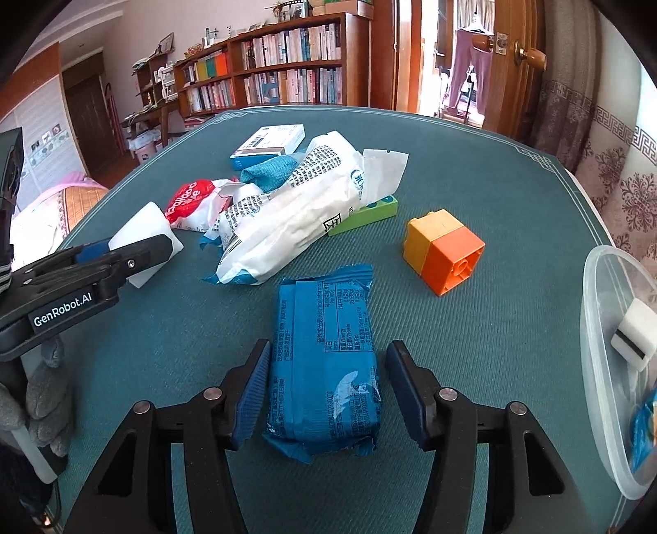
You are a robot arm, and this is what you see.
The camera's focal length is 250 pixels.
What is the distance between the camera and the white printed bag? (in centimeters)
13.7 cm

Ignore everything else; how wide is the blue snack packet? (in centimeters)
4.7 cm

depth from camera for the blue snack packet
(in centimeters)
10.3 cm

